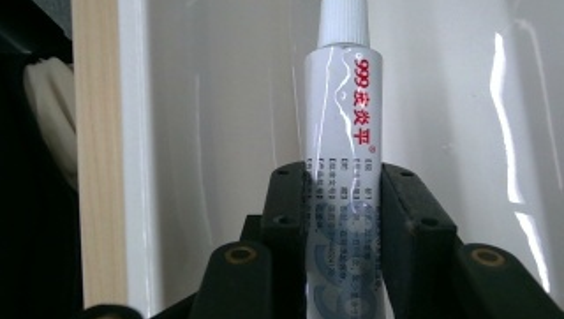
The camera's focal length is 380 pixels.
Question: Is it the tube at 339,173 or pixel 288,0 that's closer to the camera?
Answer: The tube at 339,173

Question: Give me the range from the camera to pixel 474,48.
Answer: 0.191 meters

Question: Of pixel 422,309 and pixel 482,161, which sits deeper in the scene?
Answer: Pixel 482,161

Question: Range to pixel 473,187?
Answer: 0.183 meters

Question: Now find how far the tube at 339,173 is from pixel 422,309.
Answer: 0.031 meters

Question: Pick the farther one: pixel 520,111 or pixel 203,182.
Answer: Pixel 203,182

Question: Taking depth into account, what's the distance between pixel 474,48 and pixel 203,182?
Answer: 0.160 meters

